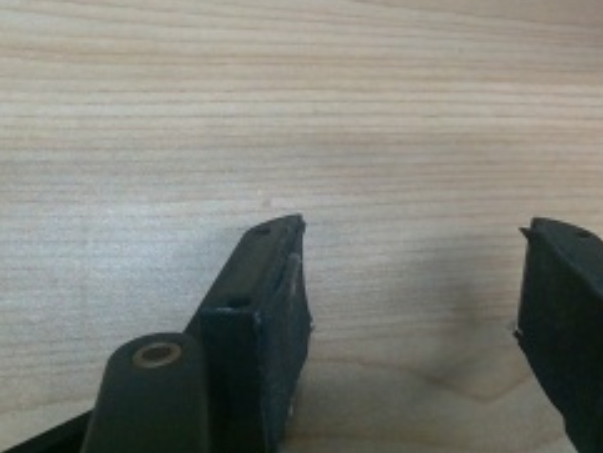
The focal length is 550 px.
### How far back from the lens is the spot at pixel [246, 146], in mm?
roughly 127 mm

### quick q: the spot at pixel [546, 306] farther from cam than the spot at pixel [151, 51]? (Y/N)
N

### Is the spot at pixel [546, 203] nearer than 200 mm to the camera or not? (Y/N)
Y

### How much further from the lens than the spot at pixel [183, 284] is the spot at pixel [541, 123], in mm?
roughly 22 mm

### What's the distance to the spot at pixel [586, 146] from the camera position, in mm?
roughly 132 mm

